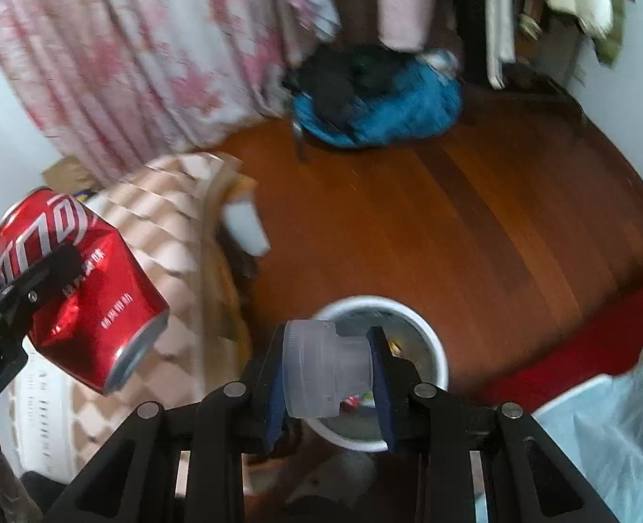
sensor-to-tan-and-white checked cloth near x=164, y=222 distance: 406 millimetres
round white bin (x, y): x=428, y=330
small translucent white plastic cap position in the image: x=316, y=374
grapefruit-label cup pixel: No grapefruit-label cup in this image
